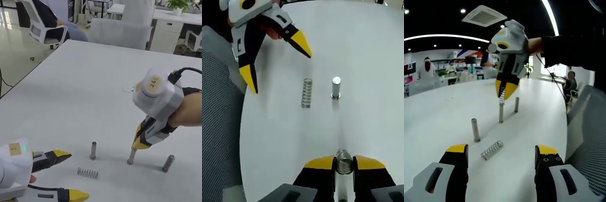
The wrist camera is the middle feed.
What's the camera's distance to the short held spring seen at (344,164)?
Close to 10 cm.
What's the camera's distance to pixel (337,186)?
Close to 17 cm.
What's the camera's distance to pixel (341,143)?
Close to 19 cm.
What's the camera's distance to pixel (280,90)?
Close to 25 cm.
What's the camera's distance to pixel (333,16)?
Close to 31 cm.
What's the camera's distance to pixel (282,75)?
Close to 26 cm.
